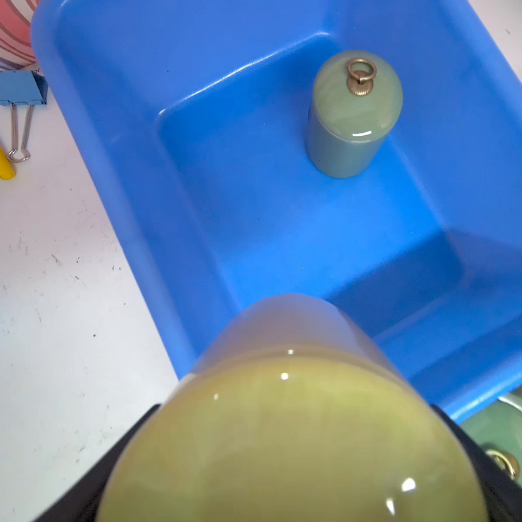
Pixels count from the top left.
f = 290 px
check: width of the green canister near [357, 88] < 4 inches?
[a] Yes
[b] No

a

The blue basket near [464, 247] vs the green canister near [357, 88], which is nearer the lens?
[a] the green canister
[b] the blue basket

a

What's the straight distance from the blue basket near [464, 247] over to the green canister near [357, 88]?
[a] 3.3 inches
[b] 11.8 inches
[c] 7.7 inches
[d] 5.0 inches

c

